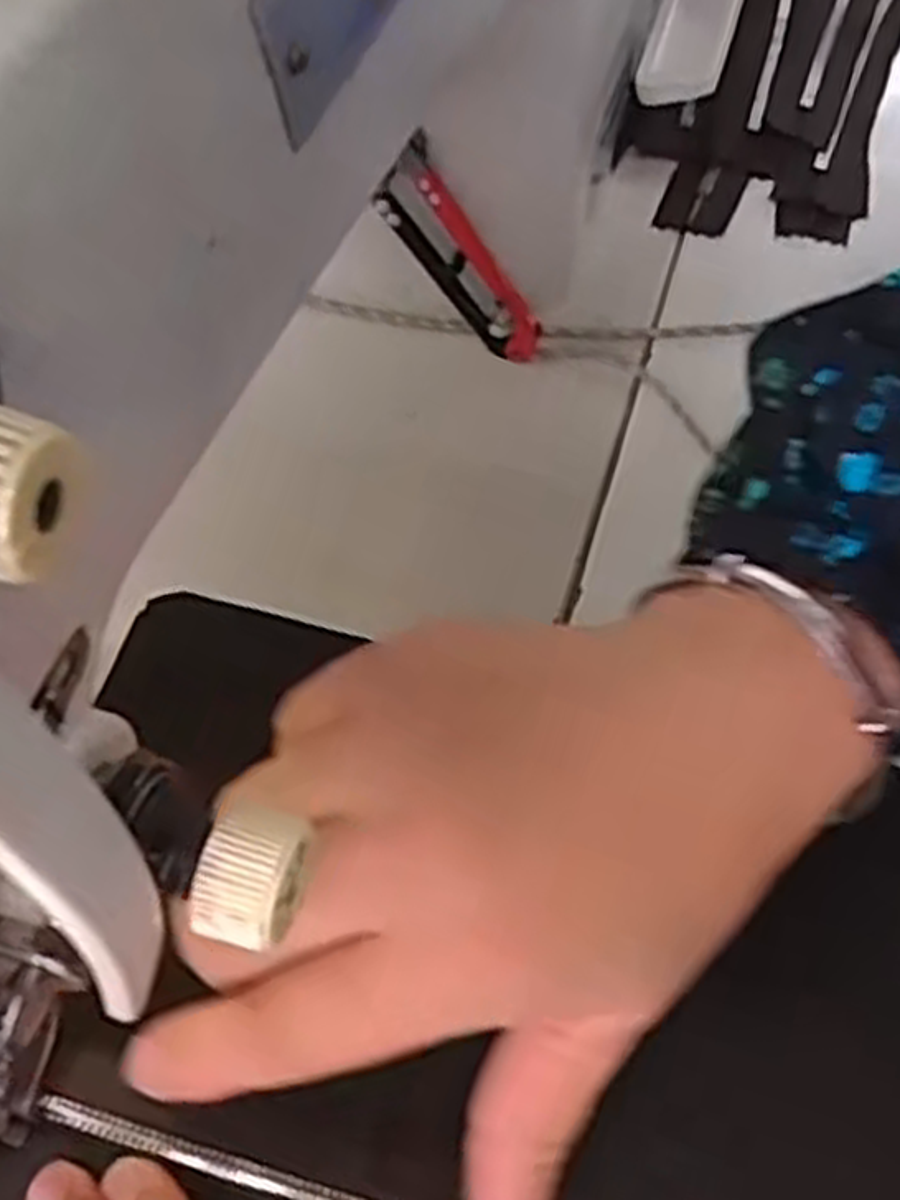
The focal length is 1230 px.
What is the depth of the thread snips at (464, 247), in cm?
36.9
